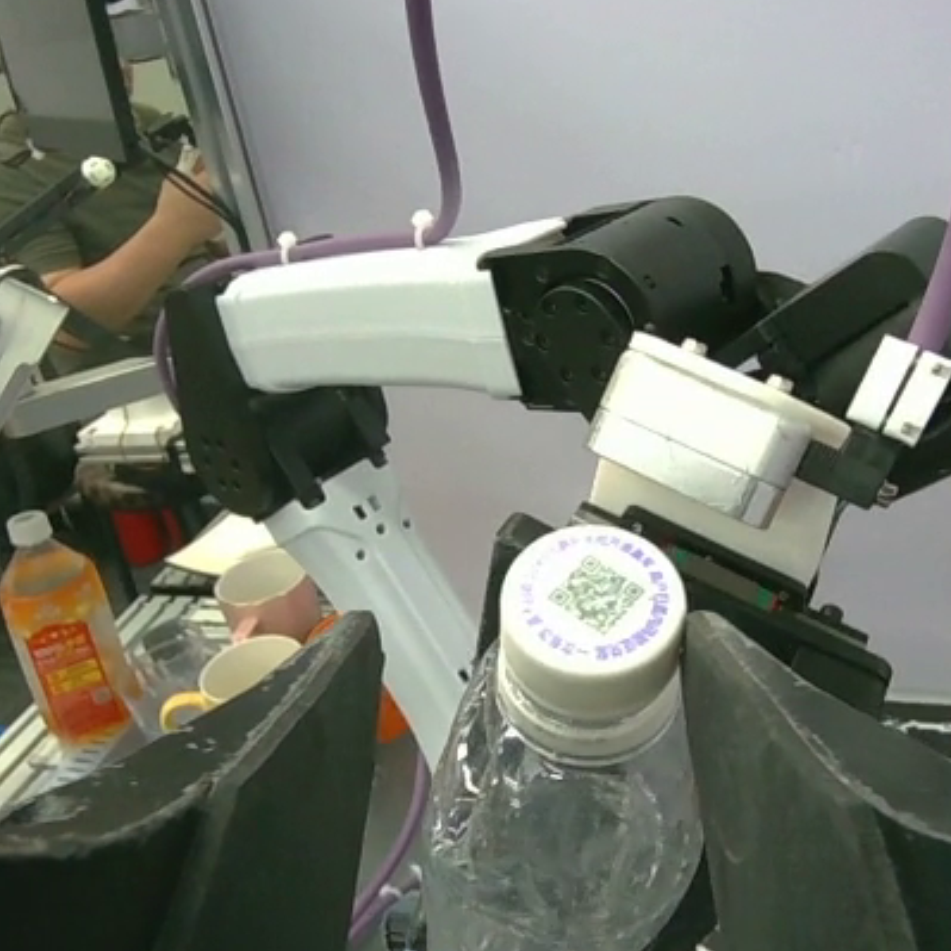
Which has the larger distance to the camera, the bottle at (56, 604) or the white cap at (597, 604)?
the bottle

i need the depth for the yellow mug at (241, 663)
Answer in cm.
73.3 cm

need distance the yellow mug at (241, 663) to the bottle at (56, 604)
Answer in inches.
6.9 in

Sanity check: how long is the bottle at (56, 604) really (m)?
0.210 m

